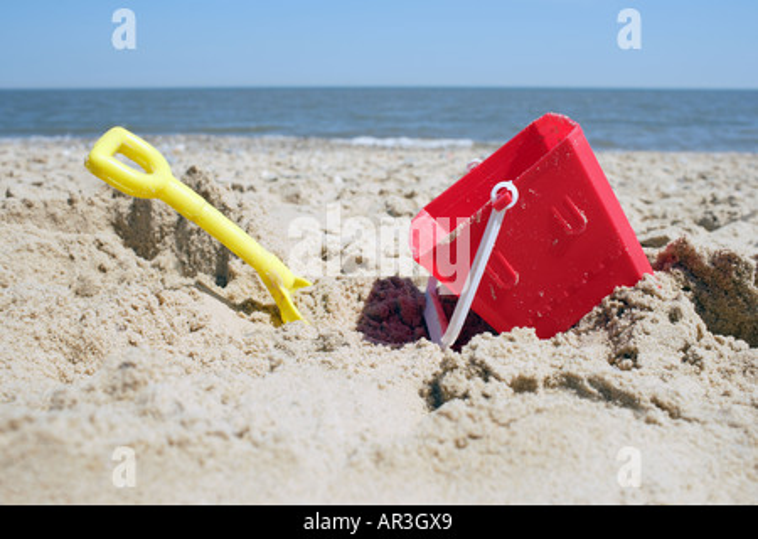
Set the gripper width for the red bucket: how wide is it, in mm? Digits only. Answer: 171
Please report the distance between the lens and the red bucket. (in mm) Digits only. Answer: 603
